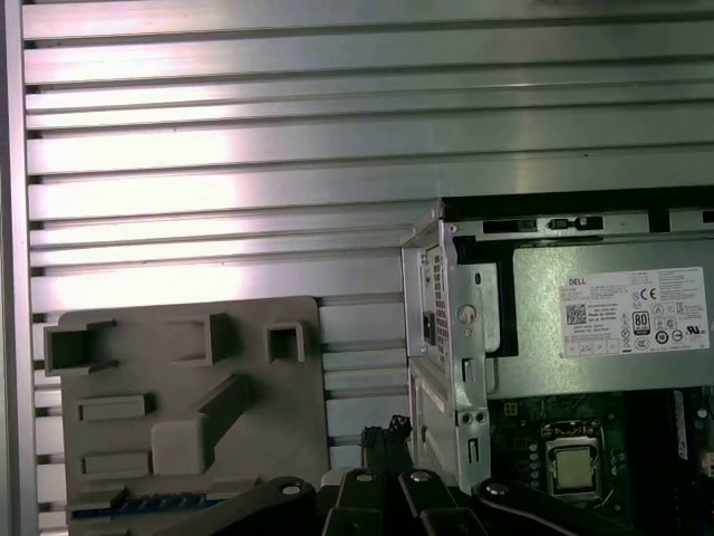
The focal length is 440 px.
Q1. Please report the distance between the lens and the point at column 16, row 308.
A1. 37.3 centimeters.

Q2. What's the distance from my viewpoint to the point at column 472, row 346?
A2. 21.0 centimeters.

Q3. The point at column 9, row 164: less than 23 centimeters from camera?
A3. Nope.

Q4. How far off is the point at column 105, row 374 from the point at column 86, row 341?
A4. 3.2 centimeters.

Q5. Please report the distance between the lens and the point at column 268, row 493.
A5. 10.2 centimeters.

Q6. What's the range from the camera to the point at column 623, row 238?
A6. 22.5 centimeters.

